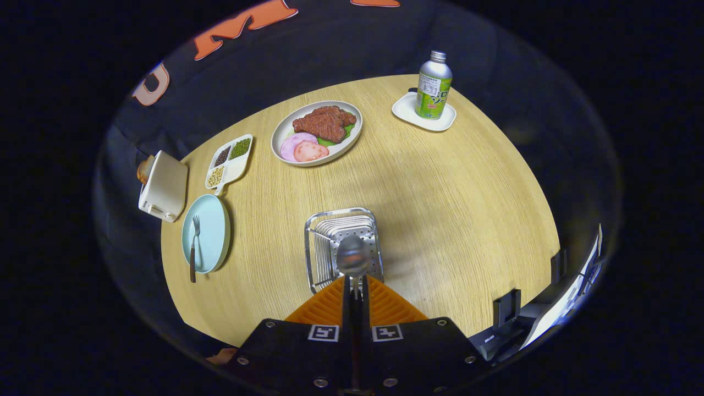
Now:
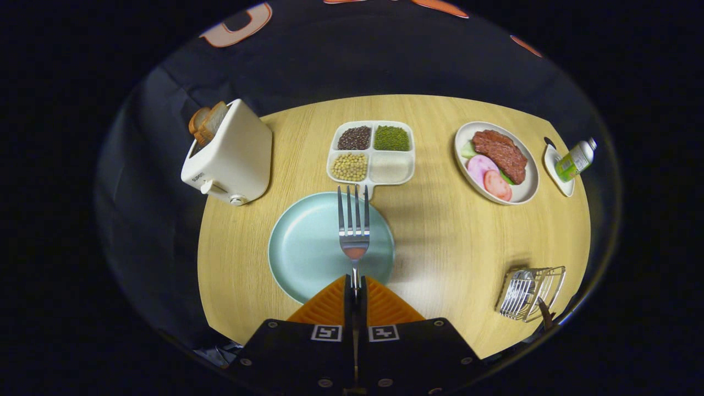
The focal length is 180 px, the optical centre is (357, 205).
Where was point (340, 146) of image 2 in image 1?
[215, 165]
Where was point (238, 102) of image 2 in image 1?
[160, 153]
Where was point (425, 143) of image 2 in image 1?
[264, 142]
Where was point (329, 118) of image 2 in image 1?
[217, 145]
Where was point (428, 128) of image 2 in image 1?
[270, 129]
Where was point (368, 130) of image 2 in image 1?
[230, 147]
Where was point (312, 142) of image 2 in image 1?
[205, 166]
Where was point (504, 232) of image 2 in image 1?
[323, 190]
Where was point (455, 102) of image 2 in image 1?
[305, 97]
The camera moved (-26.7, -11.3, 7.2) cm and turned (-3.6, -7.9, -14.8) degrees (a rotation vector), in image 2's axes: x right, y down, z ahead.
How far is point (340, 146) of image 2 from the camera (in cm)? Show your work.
Match in image 1: (215, 165)
Lens distortion: too large to triangulate
Depth ≈ 35.4 cm
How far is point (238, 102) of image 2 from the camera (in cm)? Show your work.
Match in image 1: (160, 153)
Lens distortion: too large to triangulate
Depth ≈ 25.1 cm
